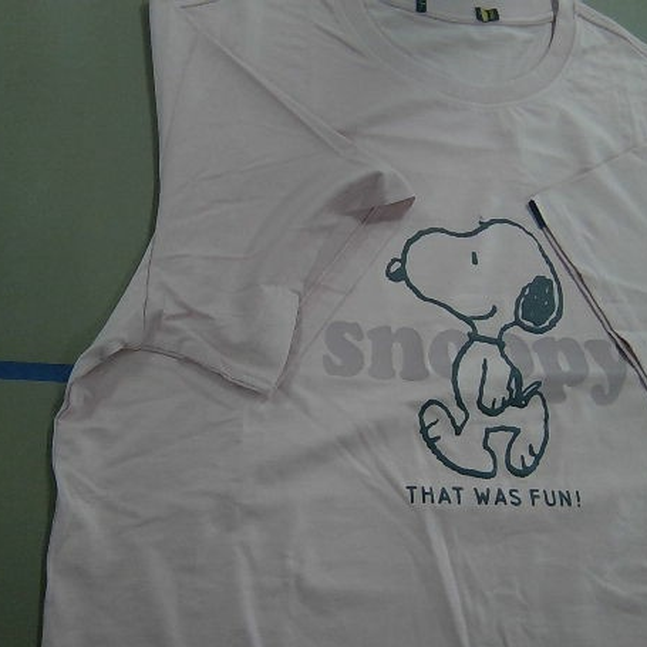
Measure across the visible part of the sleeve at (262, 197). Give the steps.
Real size ≈ 16.0 cm
Endpoints: (160, 195), (409, 201)
Size in the image = sqrt((409 - 160)^2 + (201 - 195)^2) = 249 px
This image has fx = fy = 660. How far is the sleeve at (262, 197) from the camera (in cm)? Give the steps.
Distance from the camera = focal length * real size / size in the image = 660 * 16.0 / 249 = 42.4 cm
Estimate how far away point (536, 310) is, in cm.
43.5
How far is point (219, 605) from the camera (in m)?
0.353
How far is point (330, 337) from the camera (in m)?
0.401
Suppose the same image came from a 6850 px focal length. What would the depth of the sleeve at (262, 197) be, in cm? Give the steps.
Distance from the camera = focal length * real size / size in the image = 6850 * 16.0 / 249 = 440.2 cm
